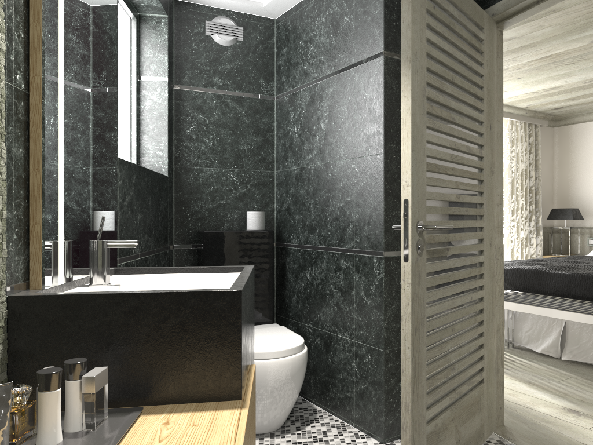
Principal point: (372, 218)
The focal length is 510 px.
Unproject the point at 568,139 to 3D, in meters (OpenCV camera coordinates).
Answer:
(3.00, -1.20, 7.73)

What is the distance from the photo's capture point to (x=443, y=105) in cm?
245

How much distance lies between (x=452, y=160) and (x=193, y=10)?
2.34m

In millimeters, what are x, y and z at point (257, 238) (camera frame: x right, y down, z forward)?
(-812, 140, 3589)

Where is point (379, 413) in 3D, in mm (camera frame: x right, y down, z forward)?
(39, 1099, 2858)

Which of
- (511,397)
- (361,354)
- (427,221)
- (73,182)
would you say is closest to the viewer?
(73,182)

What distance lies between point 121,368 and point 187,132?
2473 millimetres

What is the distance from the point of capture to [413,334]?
2.15 m

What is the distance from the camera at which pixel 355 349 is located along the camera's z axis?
3047mm

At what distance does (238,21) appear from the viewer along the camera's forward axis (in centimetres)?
376

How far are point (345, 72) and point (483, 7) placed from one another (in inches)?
36.4

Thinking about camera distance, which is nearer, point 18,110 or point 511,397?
point 18,110

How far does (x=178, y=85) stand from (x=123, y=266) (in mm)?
1651

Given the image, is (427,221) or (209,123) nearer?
(427,221)

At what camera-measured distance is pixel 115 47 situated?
2.14 m

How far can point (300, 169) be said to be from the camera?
141 inches

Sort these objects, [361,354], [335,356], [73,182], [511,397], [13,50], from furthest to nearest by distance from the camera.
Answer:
[511,397] → [335,356] → [361,354] → [73,182] → [13,50]

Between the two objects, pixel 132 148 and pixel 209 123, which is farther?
pixel 209 123

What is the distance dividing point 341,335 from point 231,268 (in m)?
1.16

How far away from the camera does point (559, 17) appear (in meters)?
3.83

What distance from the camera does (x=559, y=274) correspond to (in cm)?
463

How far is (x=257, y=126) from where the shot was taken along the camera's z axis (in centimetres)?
383

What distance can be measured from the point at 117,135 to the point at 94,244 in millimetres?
760
